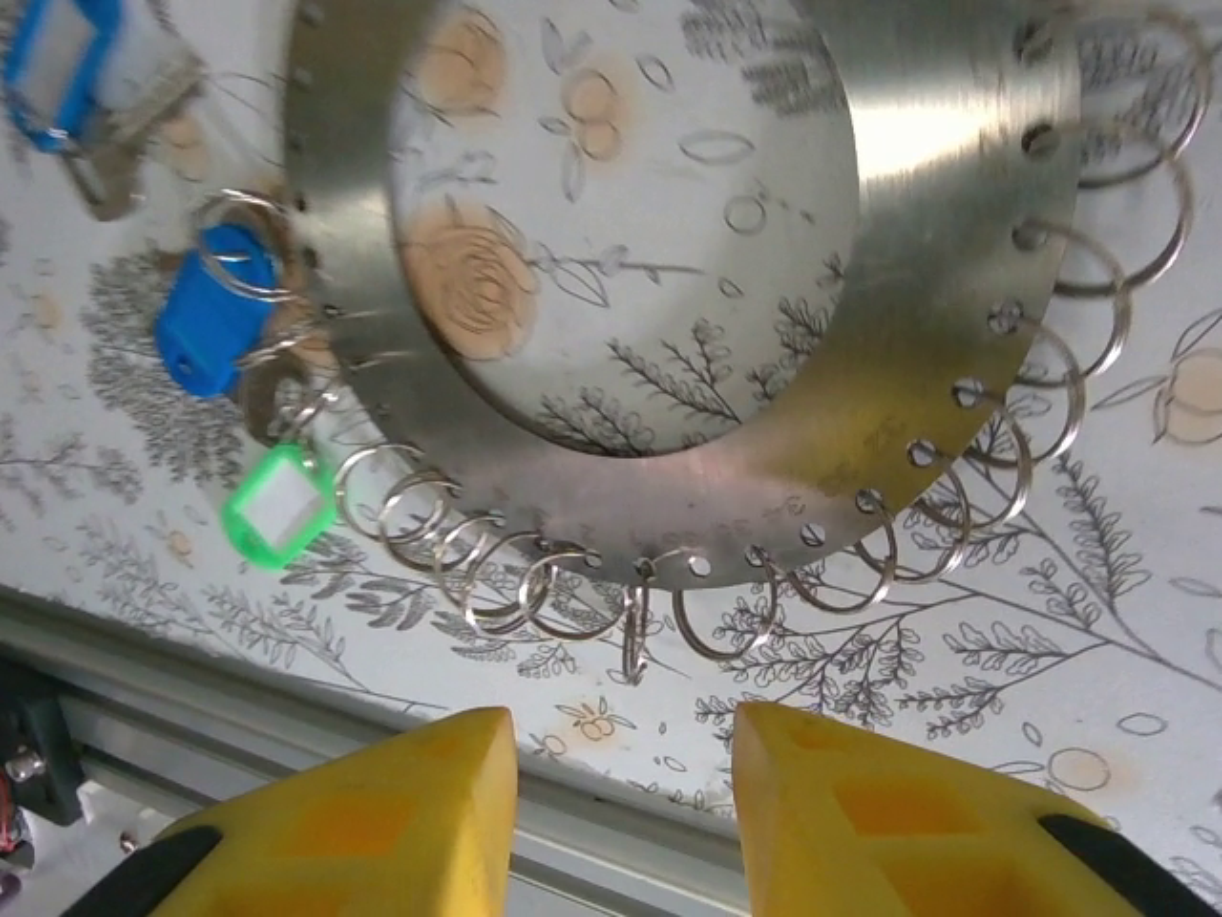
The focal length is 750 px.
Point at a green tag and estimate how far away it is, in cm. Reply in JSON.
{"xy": [272, 512], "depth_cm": 18.7}
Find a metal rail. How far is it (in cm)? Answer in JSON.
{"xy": [230, 736], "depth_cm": 24.0}
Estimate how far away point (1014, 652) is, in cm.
12.5
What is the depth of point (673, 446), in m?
0.14
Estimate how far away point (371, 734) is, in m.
0.21
